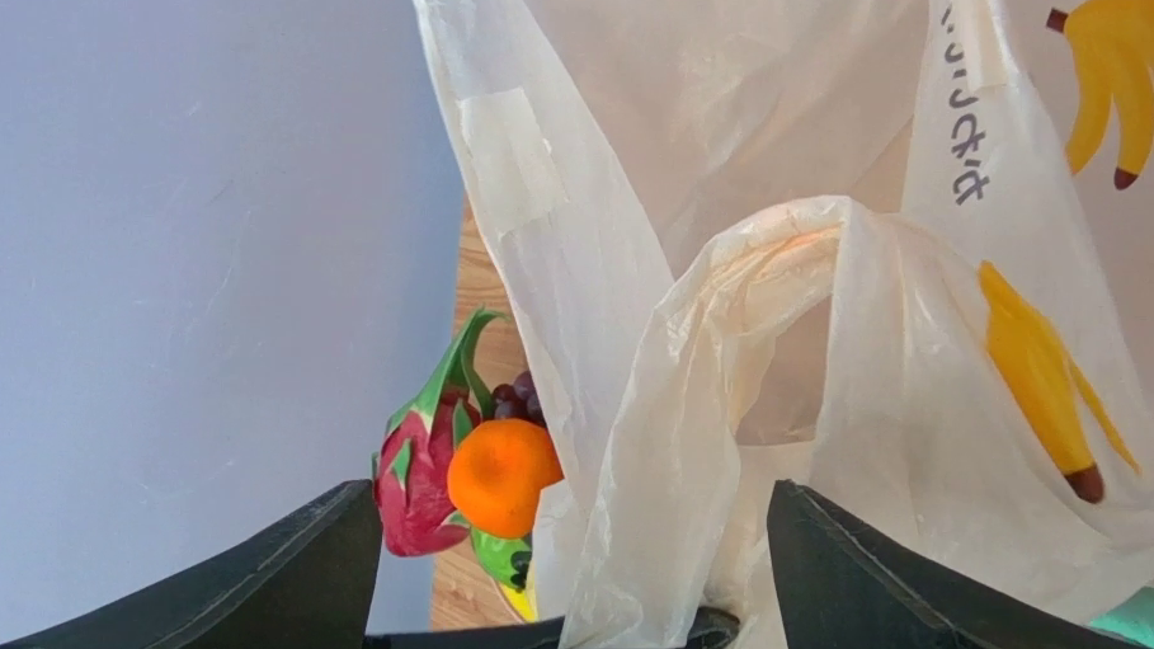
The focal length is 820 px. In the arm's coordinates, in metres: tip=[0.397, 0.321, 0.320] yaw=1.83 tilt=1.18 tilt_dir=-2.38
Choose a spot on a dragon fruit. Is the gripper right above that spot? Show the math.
Dragon fruit: pixel (422, 474)
Where the gripper would land: (665, 494)
Offset right in the picture ~ -0.392 m
Offset up in the picture ~ -0.005 m (measured in the arm's xy plane; from this camera angle, the point appears above the landing spot)
Picture right, in the arm's axes = (cos(yaw), sin(yaw)) = (cos(1.83), sin(1.83)) = (-0.256, 0.967)
Picture up, in the arm's axes = (-sin(yaw), cos(yaw)) = (-0.967, -0.256)
Move = offset right * picture right + offset up * picture up = -0.392 * (-0.256, 0.967) + (-0.005) * (-0.967, -0.256) = (0.105, -0.378) m
New position = tip + move = (0.397, 0.321) + (0.105, -0.378) = (0.502, -0.057) m
Distance to move = sqrt(0.105**2 + (-0.378)**2) = 0.392 m
Lined up (within 0.02 m)? 0.392 >= 0.02, so no
